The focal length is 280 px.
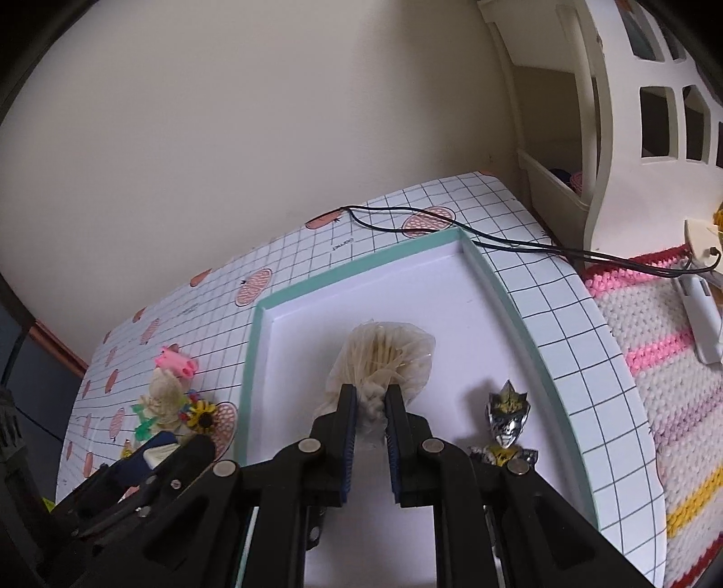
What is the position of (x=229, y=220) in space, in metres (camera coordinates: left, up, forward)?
(0.253, 0.162, 0.444)

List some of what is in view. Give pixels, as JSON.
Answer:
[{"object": "cable", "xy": [497, 244]}, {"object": "tray", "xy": [519, 312]}]

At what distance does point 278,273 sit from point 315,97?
276 mm

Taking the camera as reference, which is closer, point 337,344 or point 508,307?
point 508,307

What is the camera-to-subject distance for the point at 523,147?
0.39m

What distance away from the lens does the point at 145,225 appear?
0.41 m

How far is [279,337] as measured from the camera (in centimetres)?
27.8

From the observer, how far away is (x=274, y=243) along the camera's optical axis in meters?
0.41

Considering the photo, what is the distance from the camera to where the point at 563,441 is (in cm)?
13.2

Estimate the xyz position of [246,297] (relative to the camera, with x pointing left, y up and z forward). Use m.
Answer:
(0.162, 0.017, 0.345)

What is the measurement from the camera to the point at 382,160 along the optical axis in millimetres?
409

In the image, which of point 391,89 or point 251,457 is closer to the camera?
point 251,457

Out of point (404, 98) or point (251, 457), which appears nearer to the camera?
point (251, 457)

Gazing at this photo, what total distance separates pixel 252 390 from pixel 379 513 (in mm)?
157

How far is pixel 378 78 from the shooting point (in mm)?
308

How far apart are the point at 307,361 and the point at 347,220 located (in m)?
0.21

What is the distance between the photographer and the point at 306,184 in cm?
42.6

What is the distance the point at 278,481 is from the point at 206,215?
1.658 ft
